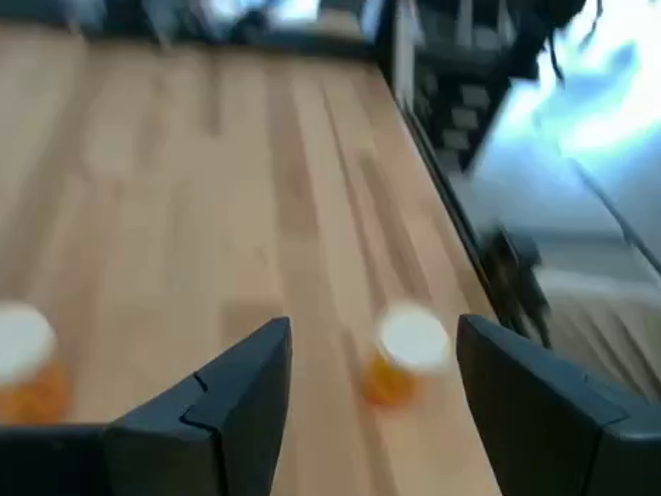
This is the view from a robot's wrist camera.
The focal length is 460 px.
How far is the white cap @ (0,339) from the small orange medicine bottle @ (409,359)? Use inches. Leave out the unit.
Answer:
8.6
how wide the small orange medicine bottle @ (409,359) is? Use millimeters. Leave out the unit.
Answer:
40
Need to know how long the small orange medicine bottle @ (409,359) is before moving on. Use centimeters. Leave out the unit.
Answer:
6.8
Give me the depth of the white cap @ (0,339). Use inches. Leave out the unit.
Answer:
8.9
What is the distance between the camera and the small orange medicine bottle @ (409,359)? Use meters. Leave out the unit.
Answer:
0.268
